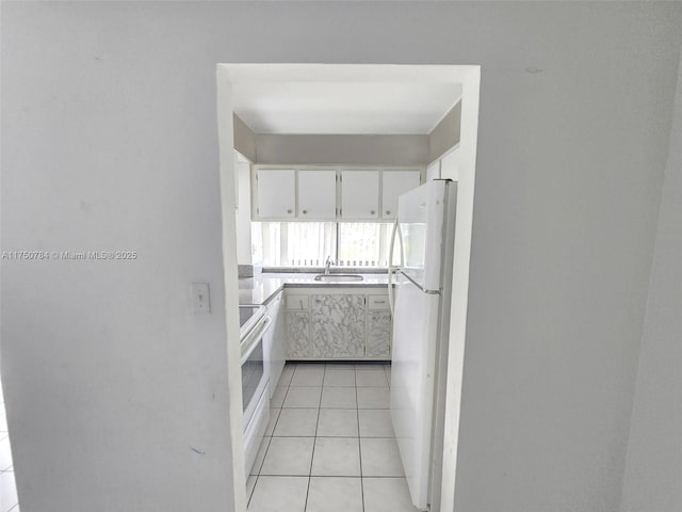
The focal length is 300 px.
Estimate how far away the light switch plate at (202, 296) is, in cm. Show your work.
Edge pixels: (200, 282), (202, 313)
Actual size: about 11.2 cm
Size in the image = sqrt((202 - 200)^2 + (313 - 282)^2) = 31 px
Distance from the camera = focal length * actual size / size in the image = 300 * 11.2 / 31 = 108.4 cm
